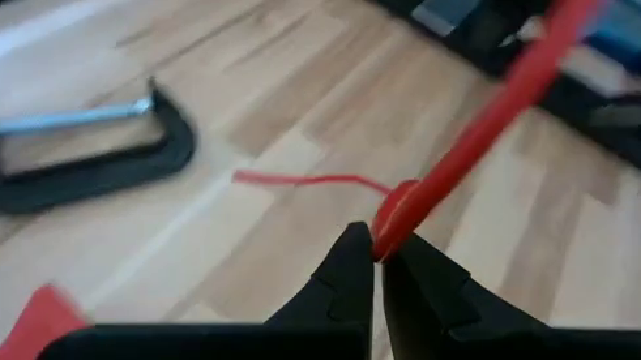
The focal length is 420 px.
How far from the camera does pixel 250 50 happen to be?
0.415m

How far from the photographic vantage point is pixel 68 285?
0.874ft

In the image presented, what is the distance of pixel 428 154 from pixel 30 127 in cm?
32.2

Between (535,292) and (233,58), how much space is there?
33.9 centimetres

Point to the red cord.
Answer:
(501, 94)

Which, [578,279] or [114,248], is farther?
[578,279]

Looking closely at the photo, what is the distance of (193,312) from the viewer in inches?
10.80

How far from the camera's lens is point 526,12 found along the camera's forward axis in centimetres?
42.5

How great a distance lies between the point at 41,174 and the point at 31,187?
1.0cm

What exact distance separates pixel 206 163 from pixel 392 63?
23.5 cm

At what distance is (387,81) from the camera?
43.7cm

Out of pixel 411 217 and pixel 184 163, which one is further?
pixel 184 163

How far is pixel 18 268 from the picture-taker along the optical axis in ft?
0.870

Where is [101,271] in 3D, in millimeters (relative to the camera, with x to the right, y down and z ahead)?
(-141, 59, 275)

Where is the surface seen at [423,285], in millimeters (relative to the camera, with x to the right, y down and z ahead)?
(17, 17, 70)

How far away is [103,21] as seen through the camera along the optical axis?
39.3cm

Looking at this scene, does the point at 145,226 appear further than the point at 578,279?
No

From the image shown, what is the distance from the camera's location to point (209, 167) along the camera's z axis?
0.334 metres
